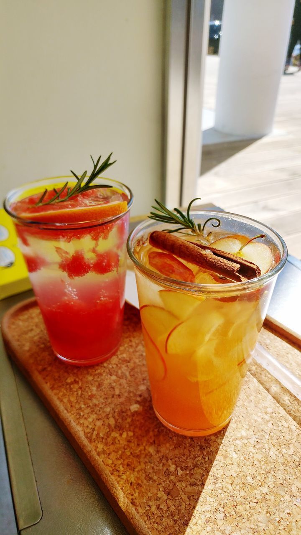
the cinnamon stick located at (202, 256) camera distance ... 29.1 centimetres.
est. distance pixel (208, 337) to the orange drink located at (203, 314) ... 1.7 centimetres.
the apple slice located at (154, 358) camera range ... 32.4 centimetres.
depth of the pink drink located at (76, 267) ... 35.3 centimetres.
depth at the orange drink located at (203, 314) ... 28.0 centimetres.
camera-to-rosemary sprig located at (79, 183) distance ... 37.3 centimetres.
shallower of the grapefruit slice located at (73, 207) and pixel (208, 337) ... Pixel (208, 337).
